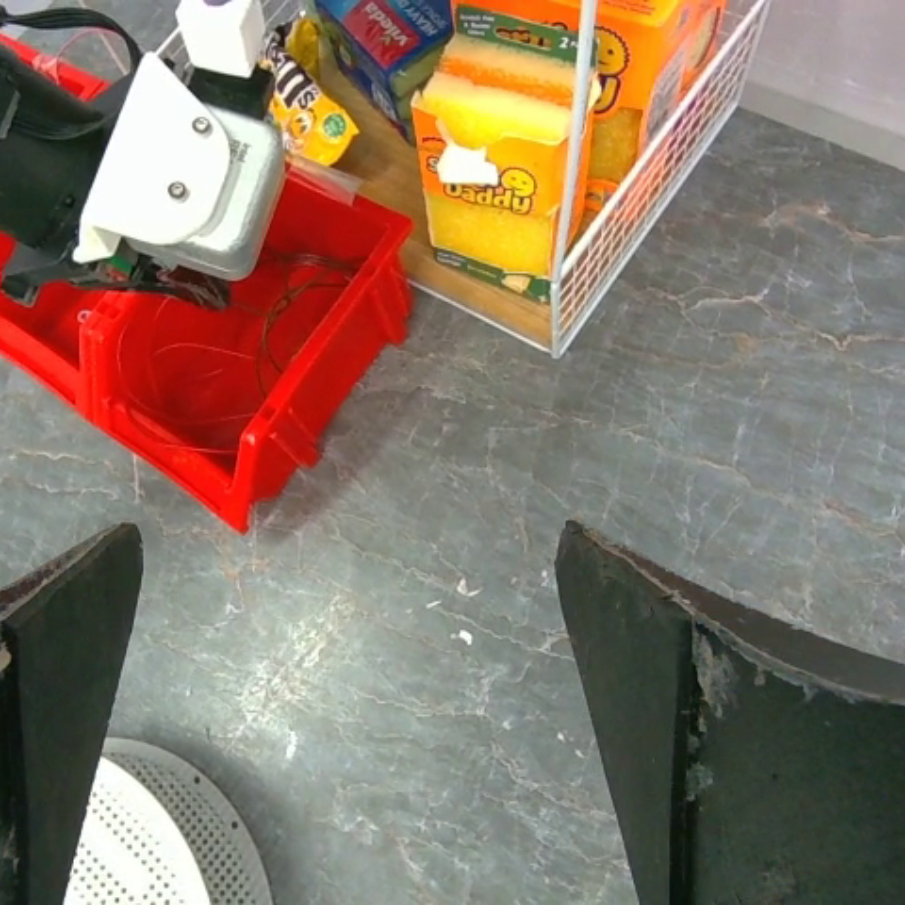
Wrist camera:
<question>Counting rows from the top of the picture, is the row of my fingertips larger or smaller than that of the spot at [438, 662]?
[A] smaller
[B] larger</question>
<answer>A</answer>
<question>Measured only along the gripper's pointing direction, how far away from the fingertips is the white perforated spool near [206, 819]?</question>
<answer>0.5 inches</answer>
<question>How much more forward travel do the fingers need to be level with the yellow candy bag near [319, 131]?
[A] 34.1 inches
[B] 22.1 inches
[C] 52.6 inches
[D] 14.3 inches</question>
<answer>D</answer>
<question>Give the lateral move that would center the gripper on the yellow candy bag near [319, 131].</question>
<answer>Left by 0.6 inches</answer>
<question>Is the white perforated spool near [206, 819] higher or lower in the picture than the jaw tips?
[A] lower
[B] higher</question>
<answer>A</answer>
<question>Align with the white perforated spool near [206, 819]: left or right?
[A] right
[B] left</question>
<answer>B</answer>
